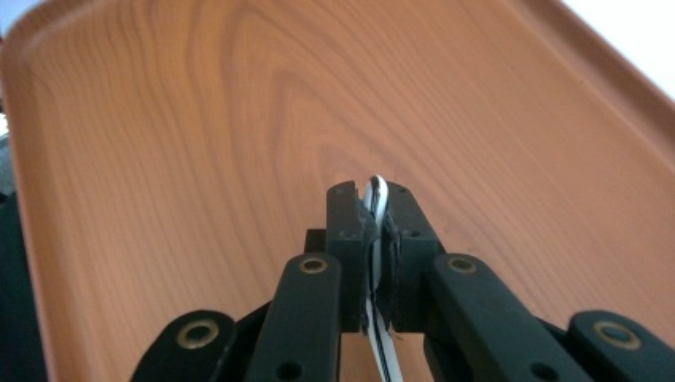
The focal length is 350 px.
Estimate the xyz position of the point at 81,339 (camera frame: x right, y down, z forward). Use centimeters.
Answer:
(-11.0, 6.4, 14.8)

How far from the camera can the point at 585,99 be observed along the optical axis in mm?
150

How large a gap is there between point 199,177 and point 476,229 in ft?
0.41

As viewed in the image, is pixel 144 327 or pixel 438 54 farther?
pixel 438 54

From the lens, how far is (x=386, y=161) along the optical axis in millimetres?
154

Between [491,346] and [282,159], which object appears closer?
[491,346]

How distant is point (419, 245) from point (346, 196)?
1.01 inches

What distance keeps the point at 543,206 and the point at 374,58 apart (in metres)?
0.10

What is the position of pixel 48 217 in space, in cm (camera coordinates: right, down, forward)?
(-14.1, 1.3, 16.8)

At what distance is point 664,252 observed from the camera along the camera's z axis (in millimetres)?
127

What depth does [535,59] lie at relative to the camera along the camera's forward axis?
0.16m

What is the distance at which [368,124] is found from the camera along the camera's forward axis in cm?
16.1

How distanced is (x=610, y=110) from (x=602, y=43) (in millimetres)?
29

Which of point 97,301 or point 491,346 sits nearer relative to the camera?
point 491,346

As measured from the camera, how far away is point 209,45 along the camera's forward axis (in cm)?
19.1

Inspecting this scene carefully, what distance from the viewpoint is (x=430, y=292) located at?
71 millimetres

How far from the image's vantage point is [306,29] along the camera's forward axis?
0.605 feet

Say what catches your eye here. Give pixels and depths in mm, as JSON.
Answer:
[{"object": "wooden tray", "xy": [199, 120], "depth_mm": 175}]
